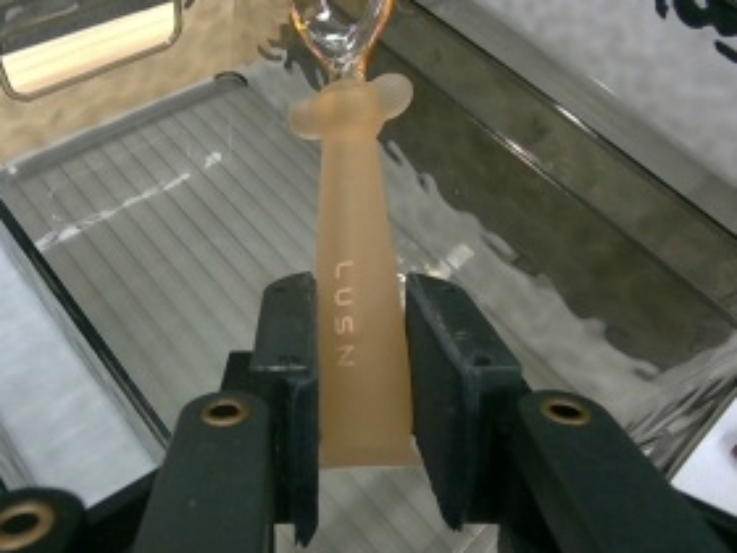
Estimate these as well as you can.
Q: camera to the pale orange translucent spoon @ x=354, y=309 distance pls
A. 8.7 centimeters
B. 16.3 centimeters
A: A
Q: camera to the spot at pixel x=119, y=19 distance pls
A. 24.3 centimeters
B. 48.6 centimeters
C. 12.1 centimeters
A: A
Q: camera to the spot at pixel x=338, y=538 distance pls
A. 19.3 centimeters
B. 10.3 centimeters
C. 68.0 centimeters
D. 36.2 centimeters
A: A
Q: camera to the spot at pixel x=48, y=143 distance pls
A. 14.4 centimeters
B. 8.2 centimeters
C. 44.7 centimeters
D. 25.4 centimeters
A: D
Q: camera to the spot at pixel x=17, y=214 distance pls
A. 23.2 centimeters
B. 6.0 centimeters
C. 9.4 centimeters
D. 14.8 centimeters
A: A
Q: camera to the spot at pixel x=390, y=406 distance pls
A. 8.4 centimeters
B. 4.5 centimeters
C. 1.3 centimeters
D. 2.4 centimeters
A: A
